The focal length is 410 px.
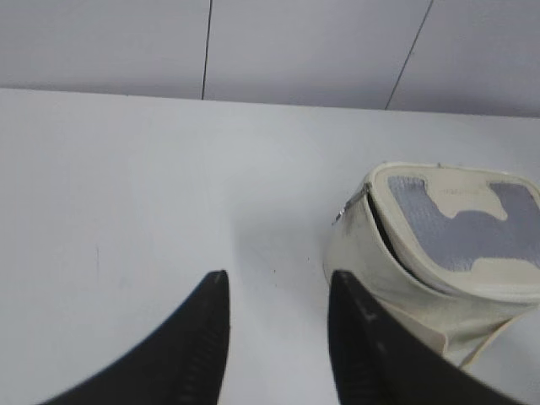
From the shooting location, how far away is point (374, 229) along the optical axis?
0.364 meters

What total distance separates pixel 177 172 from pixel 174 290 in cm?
18.0

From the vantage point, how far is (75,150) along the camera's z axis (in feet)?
1.767

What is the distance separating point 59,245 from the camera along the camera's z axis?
433 millimetres

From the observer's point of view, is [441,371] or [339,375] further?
[339,375]

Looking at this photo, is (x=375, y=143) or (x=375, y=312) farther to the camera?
(x=375, y=143)

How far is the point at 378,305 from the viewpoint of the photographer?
0.096m

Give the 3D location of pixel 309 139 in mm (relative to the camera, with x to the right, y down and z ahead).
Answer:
(62, -78, 668)

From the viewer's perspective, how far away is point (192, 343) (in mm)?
80

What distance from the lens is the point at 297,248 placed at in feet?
1.632

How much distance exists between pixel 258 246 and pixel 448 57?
1.878 feet

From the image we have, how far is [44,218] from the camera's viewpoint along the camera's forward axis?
1.486 ft

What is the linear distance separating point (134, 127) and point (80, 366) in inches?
13.47

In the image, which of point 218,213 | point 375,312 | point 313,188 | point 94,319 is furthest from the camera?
point 313,188

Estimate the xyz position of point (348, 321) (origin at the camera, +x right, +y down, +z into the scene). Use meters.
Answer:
(0.018, 0.030, 0.095)

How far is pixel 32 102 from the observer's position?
59.1cm

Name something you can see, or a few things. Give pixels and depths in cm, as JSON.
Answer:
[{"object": "bag", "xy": [396, 262], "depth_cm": 34.3}]

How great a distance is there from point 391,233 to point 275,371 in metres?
0.166
